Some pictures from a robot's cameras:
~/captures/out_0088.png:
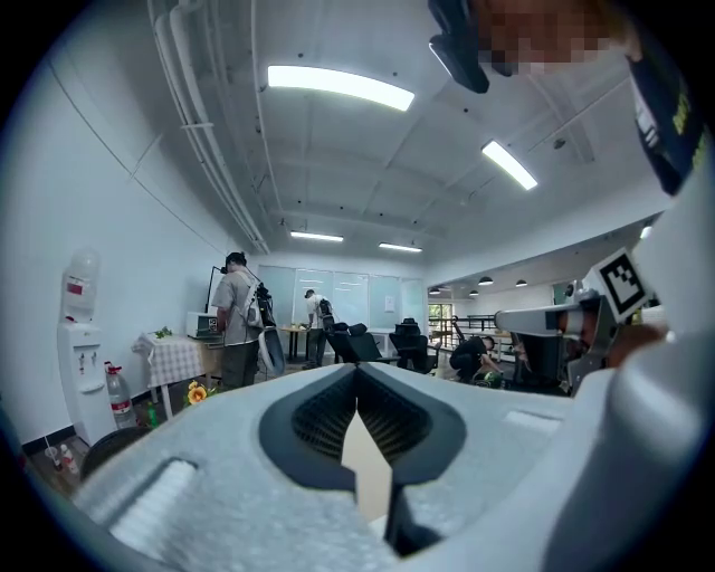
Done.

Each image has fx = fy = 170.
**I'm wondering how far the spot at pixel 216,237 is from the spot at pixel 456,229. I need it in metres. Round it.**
~5.8 m

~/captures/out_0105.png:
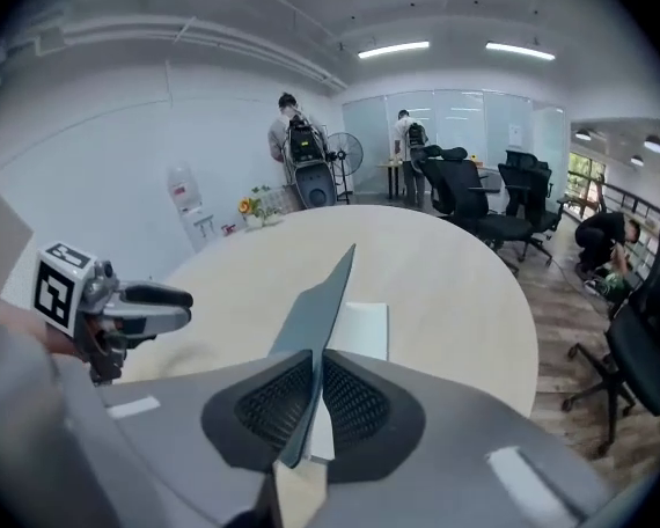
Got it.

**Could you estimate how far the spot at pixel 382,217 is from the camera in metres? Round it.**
Around 0.6 m.

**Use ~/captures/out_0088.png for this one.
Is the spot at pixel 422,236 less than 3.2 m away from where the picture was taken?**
Nope

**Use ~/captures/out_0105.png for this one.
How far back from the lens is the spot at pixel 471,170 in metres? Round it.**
It's about 1.3 m away.

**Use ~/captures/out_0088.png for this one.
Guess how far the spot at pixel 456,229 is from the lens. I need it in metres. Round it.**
Approximately 4.4 m.

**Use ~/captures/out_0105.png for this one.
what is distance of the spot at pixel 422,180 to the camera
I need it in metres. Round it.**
Around 2.8 m.

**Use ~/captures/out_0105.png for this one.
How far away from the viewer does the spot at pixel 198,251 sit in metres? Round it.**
1.6 m, roughly.

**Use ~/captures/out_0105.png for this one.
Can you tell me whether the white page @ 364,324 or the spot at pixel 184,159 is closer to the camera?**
Going with the white page @ 364,324.

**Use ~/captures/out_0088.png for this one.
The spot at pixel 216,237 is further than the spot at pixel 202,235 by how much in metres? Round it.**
0.4 m more distance.

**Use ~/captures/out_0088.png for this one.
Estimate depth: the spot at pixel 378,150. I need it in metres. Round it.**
The spot at pixel 378,150 sits about 2.4 m away.

